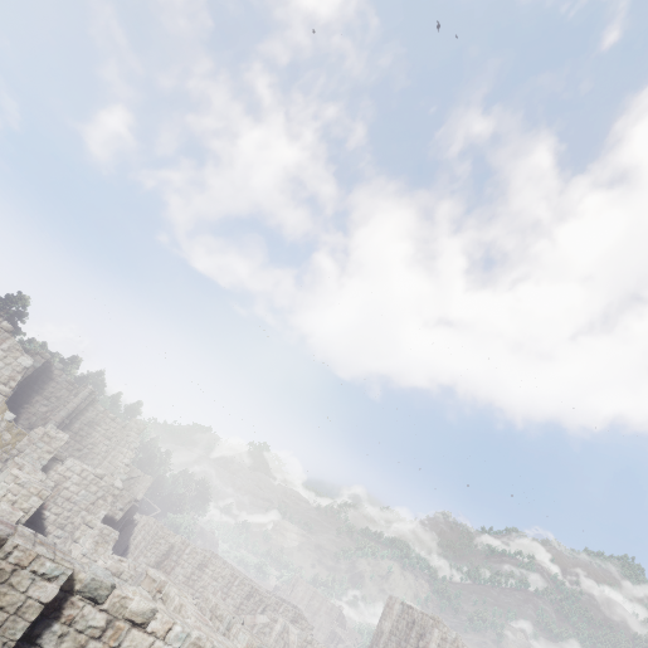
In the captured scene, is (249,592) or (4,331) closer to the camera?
(4,331)

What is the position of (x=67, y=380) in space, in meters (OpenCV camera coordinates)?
(-21.17, 4.90, 33.37)

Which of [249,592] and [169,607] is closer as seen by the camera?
[169,607]

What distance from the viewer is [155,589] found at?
12642mm

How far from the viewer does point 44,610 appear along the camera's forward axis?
7715mm

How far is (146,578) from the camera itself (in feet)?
42.6

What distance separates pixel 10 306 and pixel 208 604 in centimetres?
7391

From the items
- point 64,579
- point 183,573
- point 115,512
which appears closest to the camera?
point 64,579

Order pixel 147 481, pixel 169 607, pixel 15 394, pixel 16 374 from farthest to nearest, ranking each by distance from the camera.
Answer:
pixel 147 481 → pixel 15 394 → pixel 16 374 → pixel 169 607

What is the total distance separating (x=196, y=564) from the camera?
29879 millimetres

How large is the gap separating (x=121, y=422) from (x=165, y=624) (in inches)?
1174

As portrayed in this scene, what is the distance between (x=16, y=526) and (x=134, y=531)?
2941 cm

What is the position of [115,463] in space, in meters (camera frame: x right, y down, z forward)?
(-15.23, 10.38, 29.03)

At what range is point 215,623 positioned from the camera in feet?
54.8

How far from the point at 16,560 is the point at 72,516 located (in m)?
20.8

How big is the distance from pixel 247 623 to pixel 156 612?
23941 millimetres

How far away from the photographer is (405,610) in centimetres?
3278

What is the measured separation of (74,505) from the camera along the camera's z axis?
24432mm

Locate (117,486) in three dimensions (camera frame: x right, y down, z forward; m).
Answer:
(-13.44, 10.74, 25.82)

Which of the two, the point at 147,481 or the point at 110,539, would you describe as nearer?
the point at 110,539

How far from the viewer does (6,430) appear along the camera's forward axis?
76.7 ft

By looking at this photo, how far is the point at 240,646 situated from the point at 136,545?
21.4m

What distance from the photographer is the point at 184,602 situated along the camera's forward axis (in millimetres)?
11689
